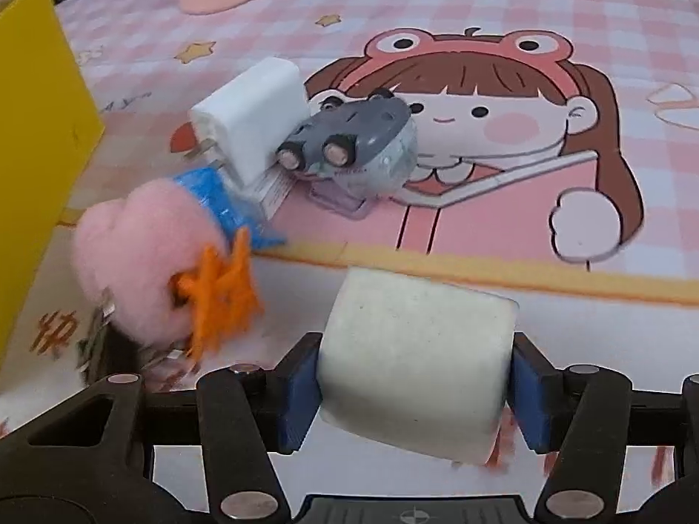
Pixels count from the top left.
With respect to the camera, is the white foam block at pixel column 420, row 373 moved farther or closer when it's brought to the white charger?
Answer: farther
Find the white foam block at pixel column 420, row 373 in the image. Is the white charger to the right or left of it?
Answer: left
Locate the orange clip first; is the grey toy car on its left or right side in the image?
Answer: right
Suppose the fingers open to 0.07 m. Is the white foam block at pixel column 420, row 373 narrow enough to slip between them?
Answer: yes
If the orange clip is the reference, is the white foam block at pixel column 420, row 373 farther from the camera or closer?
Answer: closer
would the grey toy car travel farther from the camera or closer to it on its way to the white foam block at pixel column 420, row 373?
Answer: closer
